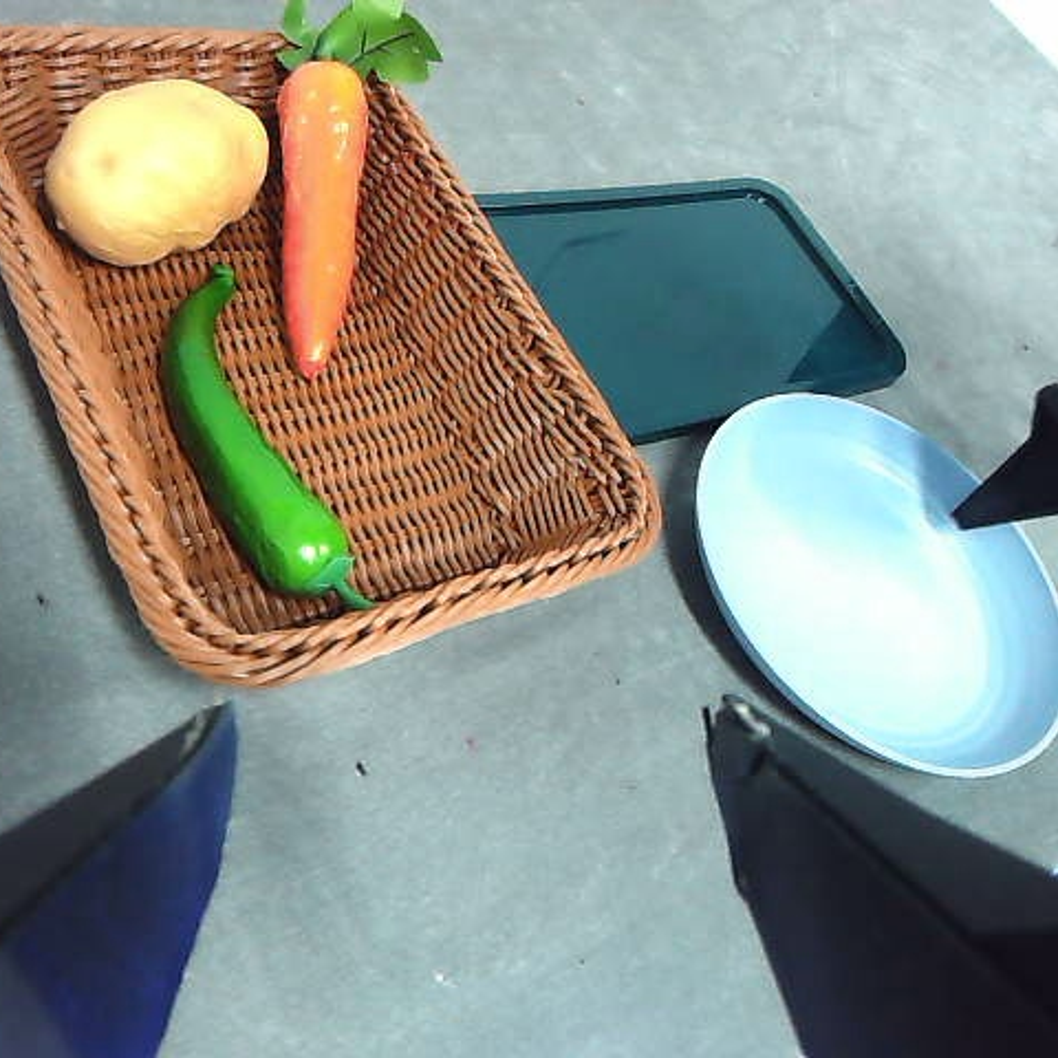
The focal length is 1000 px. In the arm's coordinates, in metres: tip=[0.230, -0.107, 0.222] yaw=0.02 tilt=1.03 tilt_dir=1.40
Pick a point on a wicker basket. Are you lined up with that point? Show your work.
Wicker basket: pixel (605, 474)
Going straight down, the gripper lands at: (254, 1038)
Offset right in the picture ≈ 0.101 m
Offset up in the picture ≈ 0.192 m
Picture right, in the arm's axes = (cos(yaw), sin(yaw)) = (cos(0.02), sin(0.02)) = (1.000, 0.020)
Picture up, in the arm's axes = (-sin(yaw), cos(yaw)) = (-0.020, 1.000)
Move = offset right × picture right + offset up × picture up = 0.101 × (1.000, 0.020) + 0.192 × (-0.020, 1.000) = (0.097, 0.194) m
New position = tip + move = (0.230, -0.107) + (0.097, 0.194) = (0.327, 0.087) m
Length of the move = √(0.097² + 0.194²) = 0.217 m
Lined up (within 0.02 m)? 0.217 ≥ 0.02, so no
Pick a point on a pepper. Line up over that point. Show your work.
Pepper: pixel (245, 446)
Going straight down, the gripper lands at: (254, 1038)
Offset right in the picture ≈ -0.034 m
Offset up in the picture ≈ 0.180 m
Picture right, in the arm's axes = (cos(yaw), sin(yaw)) = (cos(0.02), sin(0.02)) = (1.000, 0.020)
Picture up, in the arm's axes = (-sin(yaw), cos(yaw)) = (-0.020, 1.000)
Move = offset right × picture right + offset up × picture up = -0.034 × (1.000, 0.020) + 0.180 × (-0.020, 1.000) = (-0.038, 0.179) m
New position = tip + move = (0.230, -0.107) + (-0.038, 0.179) = (0.192, 0.072) m
Length of the move = √((-0.038)² + 0.179²) = 0.183 m
Lined up to begin with (within 0.02 m)? 0.183 ≥ 0.02, so no
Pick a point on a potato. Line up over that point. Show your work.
Potato: pixel (157, 170)
Going straight down, the gripper lands at: (254, 1038)
Offset right in the picture ≈ -0.085 m
Offset up in the picture ≈ 0.286 m
Picture right, in the arm's axes = (cos(yaw), sin(yaw)) = (cos(0.02), sin(0.02)) = (1.000, 0.020)
Picture up, in the arm's axes = (-sin(yaw), cos(yaw)) = (-0.020, 1.000)
Move = offset right × picture right + offset up × picture up = -0.085 × (1.000, 0.020) + 0.286 × (-0.020, 1.000) = (-0.091, 0.284) m
New position = tip + move = (0.230, -0.107) + (-0.091, 0.284) = (0.139, 0.177) m
Length of the move = √((-0.091)² + 0.284²) = 0.298 m
Lined up to begin with (within 0.02 m)? 0.298 ≥ 0.02, so no
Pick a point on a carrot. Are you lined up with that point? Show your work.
Carrot: pixel (322, 188)
Going straight down, the gripper lands at: (254, 1038)
Offset right in the picture ≈ -0.023 m, ignoring height (the point only appears right of the landing spot because of the viewpoint)
Offset up in the picture ≈ 0.310 m
Picture right, in the arm's axes = (cos(yaw), sin(yaw)) = (cos(0.02), sin(0.02)) = (1.000, 0.020)
Picture up, in the arm's axes = (-sin(yaw), cos(yaw)) = (-0.020, 1.000)
Move = offset right × picture right + offset up × picture up = -0.023 × (1.000, 0.020) + 0.310 × (-0.020, 1.000) = (-0.029, 0.310) m
New position = tip + move = (0.230, -0.107) + (-0.029, 0.310) = (0.201, 0.203) m
Length of the move = √((-0.029)² + 0.310²) = 0.311 m
Lined up (within 0.02 m)? 0.311 ≥ 0.02, so no
